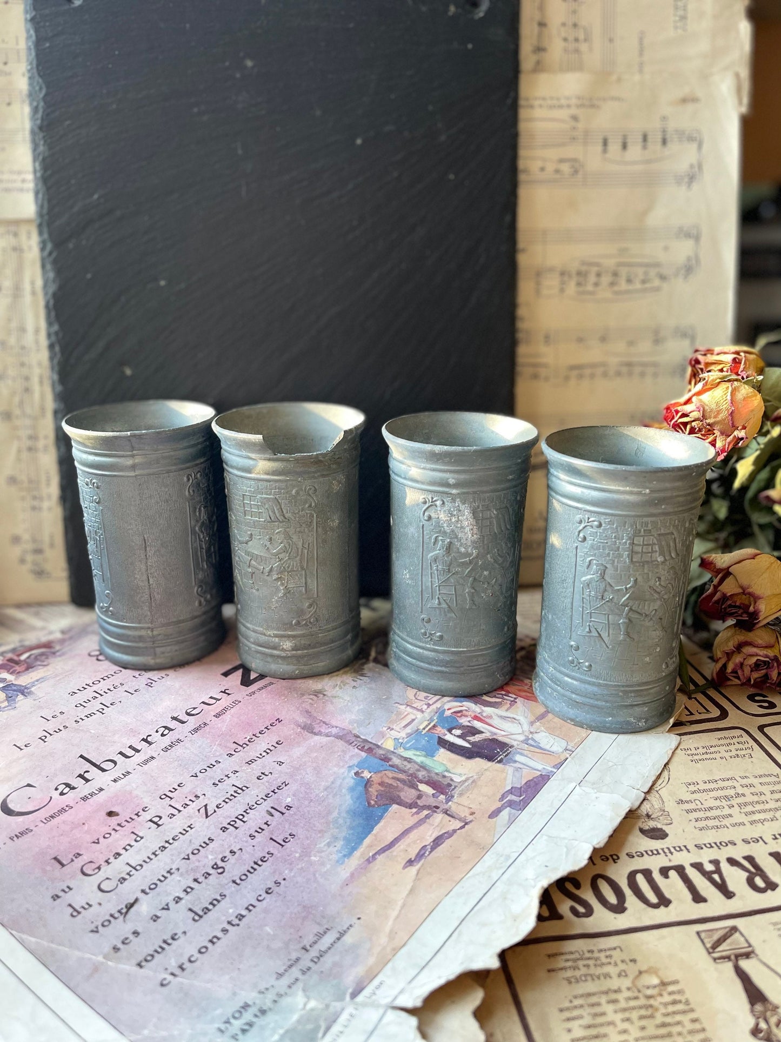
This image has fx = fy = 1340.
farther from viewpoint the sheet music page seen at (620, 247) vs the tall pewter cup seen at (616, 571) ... The sheet music page
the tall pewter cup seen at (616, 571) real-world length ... 11 centimetres
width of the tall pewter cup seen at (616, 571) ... 5 centimetres
